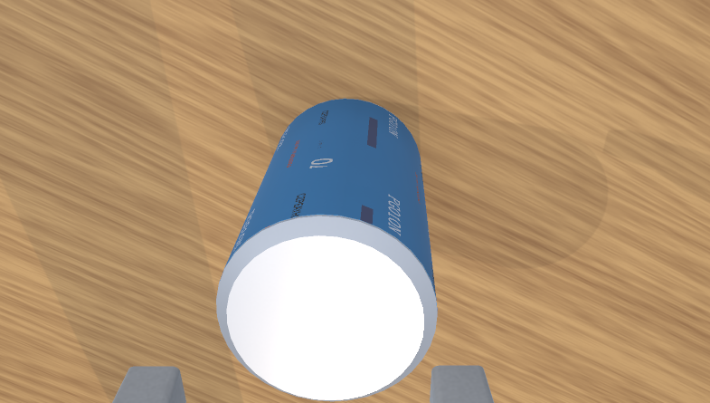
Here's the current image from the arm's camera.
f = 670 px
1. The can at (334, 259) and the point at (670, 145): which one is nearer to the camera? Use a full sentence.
Comparing the can at (334, 259) and the point at (670, 145), the smaller distance from the camera belongs to the can at (334, 259).
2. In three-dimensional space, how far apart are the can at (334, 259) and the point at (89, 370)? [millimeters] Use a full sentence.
Taking depth into account, the can at (334, 259) and the point at (89, 370) are 239 millimeters apart.
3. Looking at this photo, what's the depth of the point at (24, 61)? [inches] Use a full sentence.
The depth of the point at (24, 61) is 11.5 inches.
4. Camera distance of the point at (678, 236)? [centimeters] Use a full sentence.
In camera coordinates, the point at (678, 236) has a depth of 31.3 centimeters.
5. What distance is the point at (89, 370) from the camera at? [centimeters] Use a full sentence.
The z-distance from the camera to the point at (89, 370) is 36.4 centimeters.
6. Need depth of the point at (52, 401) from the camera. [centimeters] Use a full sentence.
The z-distance from the camera to the point at (52, 401) is 37.5 centimeters.
